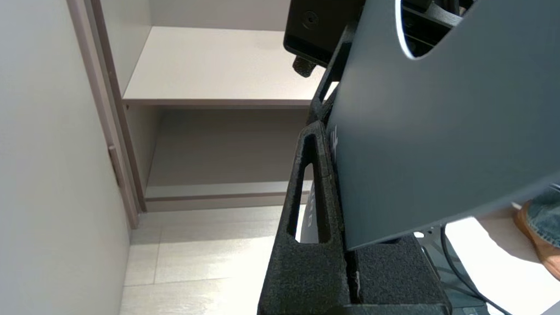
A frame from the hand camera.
> Depth of point 225,86 from the viewer, in meters?
about 1.017 m
> Which is the closer of the two, point 229,82 or point 44,130?
point 44,130
> How far away does point 485,221 sit from the point where this was shot, in meters?
about 1.197 m
> distance from camera to point 184,143, in meters?
about 1.365 m
